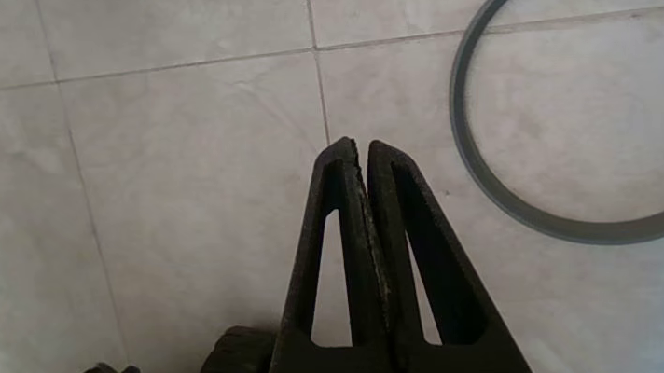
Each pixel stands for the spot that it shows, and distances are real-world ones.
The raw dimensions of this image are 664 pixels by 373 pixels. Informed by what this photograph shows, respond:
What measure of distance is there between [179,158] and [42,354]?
1.250ft

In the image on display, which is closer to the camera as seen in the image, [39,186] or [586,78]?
[586,78]

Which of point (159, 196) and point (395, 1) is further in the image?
point (159, 196)

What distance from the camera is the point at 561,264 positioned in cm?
55.4

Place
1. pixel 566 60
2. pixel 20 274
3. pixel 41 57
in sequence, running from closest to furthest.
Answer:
pixel 566 60 → pixel 41 57 → pixel 20 274

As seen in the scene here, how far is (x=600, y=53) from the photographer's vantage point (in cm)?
48.9

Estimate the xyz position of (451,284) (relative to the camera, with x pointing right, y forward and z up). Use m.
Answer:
(0.019, 0.098, -0.016)

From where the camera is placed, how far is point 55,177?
0.698 meters

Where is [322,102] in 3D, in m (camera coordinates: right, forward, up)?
(-0.009, 0.572, 0.080)

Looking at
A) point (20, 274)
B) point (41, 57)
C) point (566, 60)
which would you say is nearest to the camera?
point (566, 60)

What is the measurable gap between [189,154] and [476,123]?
0.969ft

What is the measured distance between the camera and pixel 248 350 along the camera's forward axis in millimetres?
592

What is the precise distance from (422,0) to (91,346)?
59.0cm

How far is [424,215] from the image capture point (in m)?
0.108

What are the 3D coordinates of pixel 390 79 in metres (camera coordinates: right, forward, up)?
(0.053, 0.546, 0.097)

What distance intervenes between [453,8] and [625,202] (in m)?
0.223

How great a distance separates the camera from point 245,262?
657mm

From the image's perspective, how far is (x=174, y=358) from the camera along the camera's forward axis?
2.407ft

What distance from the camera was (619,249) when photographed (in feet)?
1.756

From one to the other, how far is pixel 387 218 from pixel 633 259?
1.662 feet

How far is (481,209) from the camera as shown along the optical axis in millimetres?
561

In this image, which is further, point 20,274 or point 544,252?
point 20,274

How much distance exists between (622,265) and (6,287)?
73.4 cm
